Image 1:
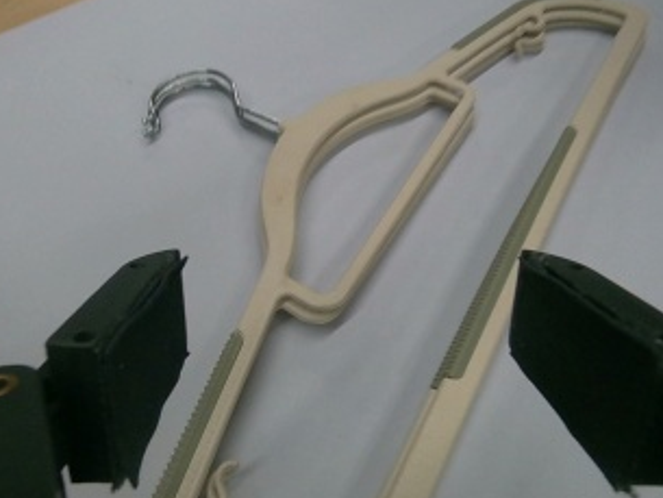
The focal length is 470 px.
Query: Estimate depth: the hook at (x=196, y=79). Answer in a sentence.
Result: The hook at (x=196, y=79) sits 0.273 meters from the camera.
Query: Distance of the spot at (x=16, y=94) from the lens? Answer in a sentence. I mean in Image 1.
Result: The distance from the camera to the spot at (x=16, y=94) is 0.261 meters.
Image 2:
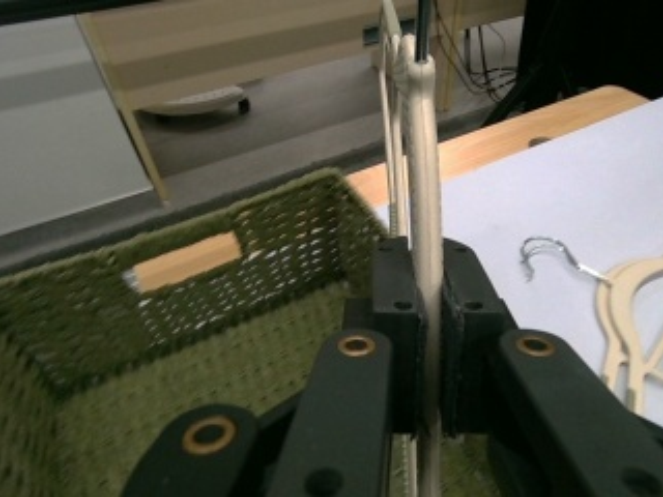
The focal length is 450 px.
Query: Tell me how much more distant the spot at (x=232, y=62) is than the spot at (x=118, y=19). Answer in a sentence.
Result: The camera's distance to the spot at (x=232, y=62) is greater than its distance to the spot at (x=118, y=19) by 0.200 meters.
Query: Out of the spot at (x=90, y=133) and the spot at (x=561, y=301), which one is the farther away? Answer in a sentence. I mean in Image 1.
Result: Between the spot at (x=561, y=301) and the spot at (x=90, y=133), the one that lies farther from the camera is the spot at (x=90, y=133).
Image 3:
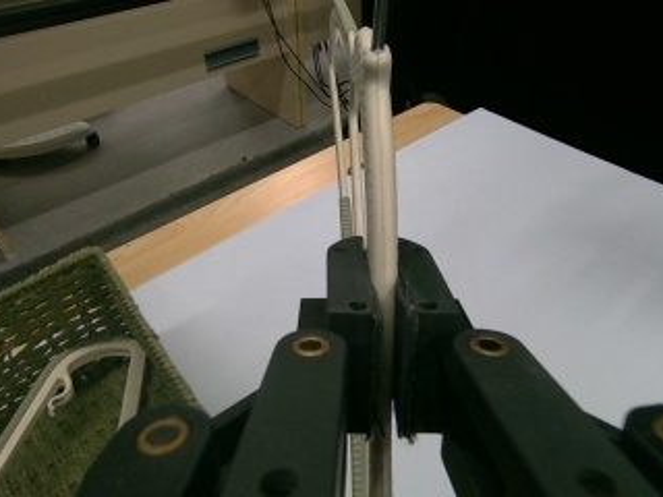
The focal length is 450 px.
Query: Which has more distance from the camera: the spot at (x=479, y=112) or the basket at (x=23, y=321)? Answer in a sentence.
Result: Measured from the camera, the farther of the basket at (x=23, y=321) and the spot at (x=479, y=112) is the spot at (x=479, y=112).
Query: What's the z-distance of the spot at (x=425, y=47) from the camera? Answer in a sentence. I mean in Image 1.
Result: The spot at (x=425, y=47) sits 0.300 meters from the camera.
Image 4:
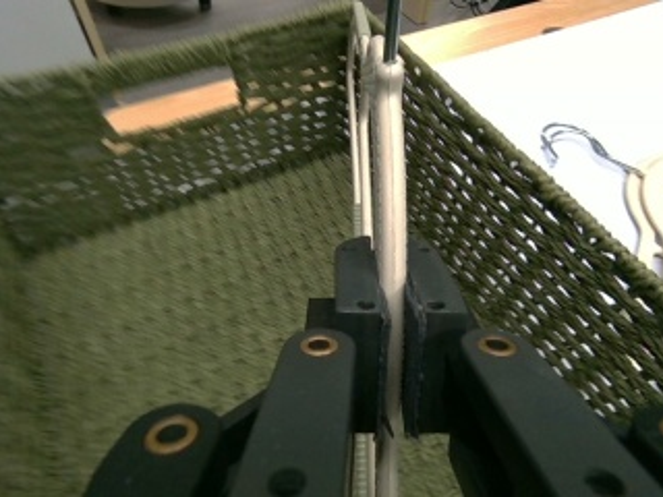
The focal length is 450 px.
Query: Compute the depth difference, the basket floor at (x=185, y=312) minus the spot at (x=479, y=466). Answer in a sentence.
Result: The basket floor at (x=185, y=312) is farther from the camera than the spot at (x=479, y=466) by 0.215 meters.
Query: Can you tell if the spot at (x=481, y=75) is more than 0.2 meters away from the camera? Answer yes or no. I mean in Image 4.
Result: yes
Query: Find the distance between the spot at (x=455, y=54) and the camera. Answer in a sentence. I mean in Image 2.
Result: The picture puts the spot at (x=455, y=54) at a depth of 1.728 meters.
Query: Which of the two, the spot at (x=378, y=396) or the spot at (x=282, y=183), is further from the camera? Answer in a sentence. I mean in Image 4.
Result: Of the two, the spot at (x=378, y=396) and the spot at (x=282, y=183), the farther is the spot at (x=282, y=183).
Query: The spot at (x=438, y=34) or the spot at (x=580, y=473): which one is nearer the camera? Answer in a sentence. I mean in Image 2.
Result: Looking at the spot at (x=438, y=34) and the spot at (x=580, y=473), what sits nearer the lens is the spot at (x=580, y=473).
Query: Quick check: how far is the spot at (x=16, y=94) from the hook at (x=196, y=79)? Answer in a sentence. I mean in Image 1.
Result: A straight line from the spot at (x=16, y=94) to the hook at (x=196, y=79) would be 0.105 meters long.
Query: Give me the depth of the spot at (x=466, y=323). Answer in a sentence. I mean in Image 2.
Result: The camera sees the spot at (x=466, y=323) at a depth of 0.077 meters.
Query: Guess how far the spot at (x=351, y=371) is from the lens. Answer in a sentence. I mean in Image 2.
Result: The spot at (x=351, y=371) appears at a camera distance of 0.066 meters.
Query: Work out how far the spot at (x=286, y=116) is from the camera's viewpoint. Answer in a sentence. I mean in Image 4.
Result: The camera sees the spot at (x=286, y=116) at a depth of 0.330 meters.
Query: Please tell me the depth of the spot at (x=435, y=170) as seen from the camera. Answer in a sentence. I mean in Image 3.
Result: The spot at (x=435, y=170) sits 0.615 meters from the camera.
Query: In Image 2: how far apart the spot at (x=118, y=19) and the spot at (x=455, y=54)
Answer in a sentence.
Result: The Euclidean distance from the spot at (x=118, y=19) to the spot at (x=455, y=54) measures 1.169 meters.
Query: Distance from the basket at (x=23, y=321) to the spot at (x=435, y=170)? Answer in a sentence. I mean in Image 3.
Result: The spot at (x=435, y=170) and the basket at (x=23, y=321) are 0.495 meters apart.
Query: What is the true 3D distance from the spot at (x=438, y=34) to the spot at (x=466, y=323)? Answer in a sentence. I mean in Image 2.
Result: Taking depth into account, the spot at (x=438, y=34) and the spot at (x=466, y=323) are 1.802 meters apart.
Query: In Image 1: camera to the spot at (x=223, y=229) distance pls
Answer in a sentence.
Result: Judging by eye, the spot at (x=223, y=229) is 0.217 meters from the camera.
